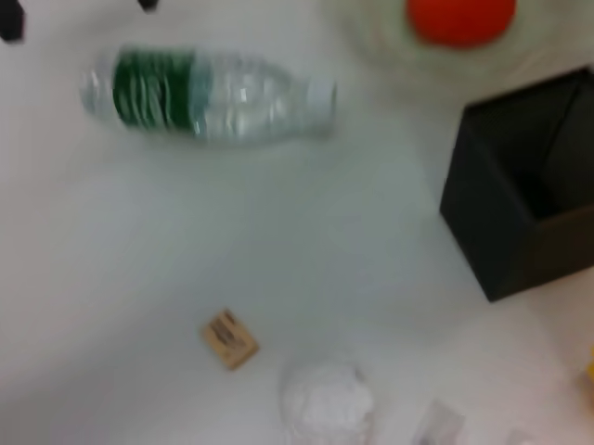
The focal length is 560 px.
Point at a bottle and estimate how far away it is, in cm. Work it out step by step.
Pixel: (205, 93)
Opposite edges: (81, 84), (335, 109)
Span in the image = √((335 − 81)² + (109 − 84)²) = 255 px
Actual span ≈ 19.8 cm
Distance = focal length × actual span ÷ span in the image = 560 × 19.8 ÷ 255 = 43.5 cm
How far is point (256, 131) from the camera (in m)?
0.424
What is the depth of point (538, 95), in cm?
30.4
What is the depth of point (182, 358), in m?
0.350
